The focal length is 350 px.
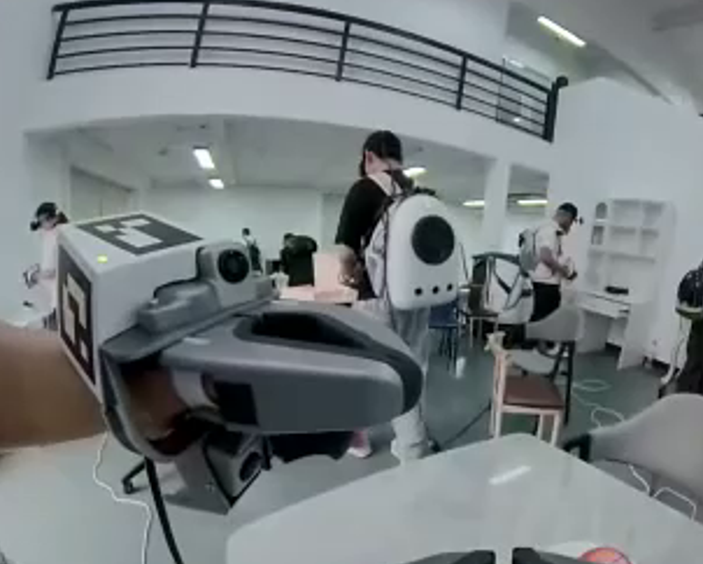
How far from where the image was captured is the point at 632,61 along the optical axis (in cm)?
425.2

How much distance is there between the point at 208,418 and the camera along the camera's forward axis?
16.7 cm

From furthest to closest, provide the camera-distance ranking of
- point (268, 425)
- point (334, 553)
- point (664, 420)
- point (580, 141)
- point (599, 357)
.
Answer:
point (580, 141) → point (599, 357) → point (664, 420) → point (334, 553) → point (268, 425)

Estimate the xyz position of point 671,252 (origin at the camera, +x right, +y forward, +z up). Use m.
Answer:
(3.205, 2.710, 0.526)

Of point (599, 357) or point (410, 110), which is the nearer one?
point (599, 357)

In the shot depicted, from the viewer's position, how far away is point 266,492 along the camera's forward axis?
1851 millimetres

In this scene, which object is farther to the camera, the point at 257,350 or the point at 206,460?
the point at 206,460

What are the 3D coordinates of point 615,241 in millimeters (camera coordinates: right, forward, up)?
(2954, 3380, 652)

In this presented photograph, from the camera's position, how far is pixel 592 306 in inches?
130.69

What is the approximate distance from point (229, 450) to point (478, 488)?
19.39 inches

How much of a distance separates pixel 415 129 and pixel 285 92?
1.480m

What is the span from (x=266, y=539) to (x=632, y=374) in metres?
3.883

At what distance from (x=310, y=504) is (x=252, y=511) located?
153.4 centimetres

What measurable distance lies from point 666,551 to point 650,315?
388.0 centimetres

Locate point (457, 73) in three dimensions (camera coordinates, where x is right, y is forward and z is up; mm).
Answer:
(1101, 4228, 2664)

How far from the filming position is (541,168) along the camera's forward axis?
4.515m

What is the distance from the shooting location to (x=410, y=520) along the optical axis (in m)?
0.452

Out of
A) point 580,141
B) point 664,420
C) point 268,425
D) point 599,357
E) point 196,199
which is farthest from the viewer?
point 196,199

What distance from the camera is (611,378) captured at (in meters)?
2.742

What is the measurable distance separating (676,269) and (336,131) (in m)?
4.097

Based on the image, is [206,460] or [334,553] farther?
[334,553]

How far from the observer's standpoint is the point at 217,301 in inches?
7.99

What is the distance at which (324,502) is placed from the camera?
0.520 meters
